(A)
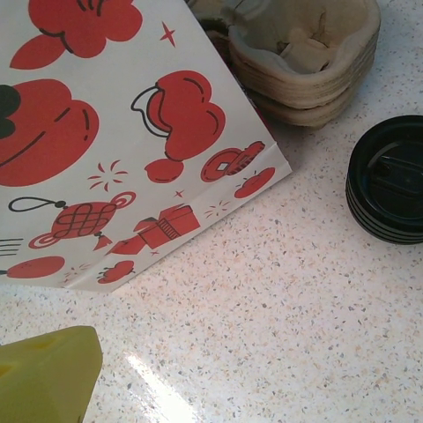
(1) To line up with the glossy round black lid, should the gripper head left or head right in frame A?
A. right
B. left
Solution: A. right
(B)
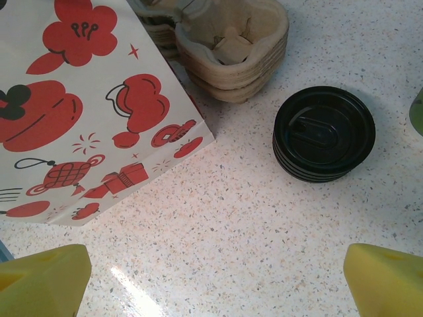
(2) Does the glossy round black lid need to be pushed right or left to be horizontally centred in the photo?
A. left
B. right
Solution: A. left
